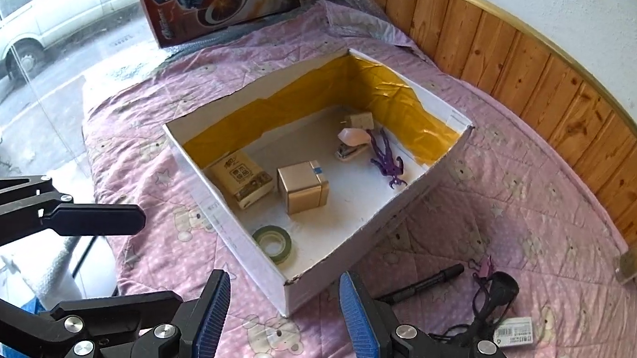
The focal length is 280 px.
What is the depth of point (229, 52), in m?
0.594
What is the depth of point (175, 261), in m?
0.323
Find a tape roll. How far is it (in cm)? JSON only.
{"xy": [271, 239], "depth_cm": 33.7}
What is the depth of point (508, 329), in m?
0.240
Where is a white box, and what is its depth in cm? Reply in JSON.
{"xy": [330, 237], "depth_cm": 34.0}
